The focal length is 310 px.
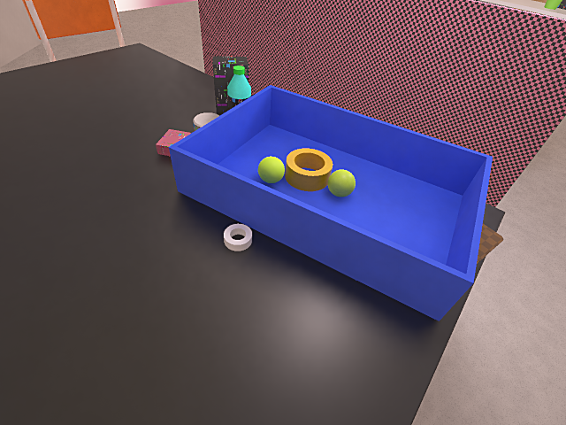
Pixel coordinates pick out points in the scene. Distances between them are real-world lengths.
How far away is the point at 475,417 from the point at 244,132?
125.4 cm

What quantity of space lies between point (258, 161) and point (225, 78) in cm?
26.8

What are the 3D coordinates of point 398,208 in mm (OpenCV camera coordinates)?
(274, -9, 747)

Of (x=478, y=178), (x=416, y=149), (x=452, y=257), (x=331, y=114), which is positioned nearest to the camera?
(x=452, y=257)

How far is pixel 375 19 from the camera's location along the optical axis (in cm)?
107.3

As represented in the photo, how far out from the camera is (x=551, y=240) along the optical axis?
5.837ft

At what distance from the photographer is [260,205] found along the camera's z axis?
2.006ft

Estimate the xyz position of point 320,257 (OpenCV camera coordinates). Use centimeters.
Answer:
(7.3, 8.7, 61.1)

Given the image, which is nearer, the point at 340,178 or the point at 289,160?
the point at 340,178

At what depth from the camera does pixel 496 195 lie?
3.647 feet

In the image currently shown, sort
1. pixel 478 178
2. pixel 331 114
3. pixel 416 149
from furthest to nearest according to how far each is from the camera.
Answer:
1. pixel 331 114
2. pixel 416 149
3. pixel 478 178

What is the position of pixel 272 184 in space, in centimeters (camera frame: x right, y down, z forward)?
(-2.5, -6.8, 77.4)

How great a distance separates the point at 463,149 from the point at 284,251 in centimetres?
48.7

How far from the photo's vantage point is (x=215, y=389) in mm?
449

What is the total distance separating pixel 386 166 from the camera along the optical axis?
859 millimetres

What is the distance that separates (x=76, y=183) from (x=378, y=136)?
746 millimetres

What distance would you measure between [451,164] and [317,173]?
1.086ft

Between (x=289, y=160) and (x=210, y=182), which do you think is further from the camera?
(x=289, y=160)

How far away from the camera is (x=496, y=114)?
3.243ft

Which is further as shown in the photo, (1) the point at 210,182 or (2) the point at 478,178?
(2) the point at 478,178

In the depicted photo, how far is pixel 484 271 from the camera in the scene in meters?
1.58

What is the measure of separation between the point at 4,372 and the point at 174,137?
23.28 inches

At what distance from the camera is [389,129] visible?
2.611 feet
